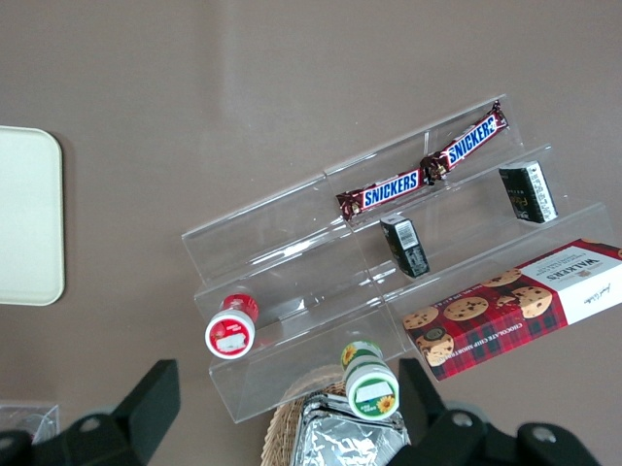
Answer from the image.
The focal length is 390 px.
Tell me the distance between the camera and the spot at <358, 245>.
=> 58.9 centimetres
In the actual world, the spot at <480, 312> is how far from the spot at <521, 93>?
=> 36.8 centimetres
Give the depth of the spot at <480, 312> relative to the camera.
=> 38.4 centimetres
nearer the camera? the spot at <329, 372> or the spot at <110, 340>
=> The spot at <329, 372>
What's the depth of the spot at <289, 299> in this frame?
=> 59.4 centimetres
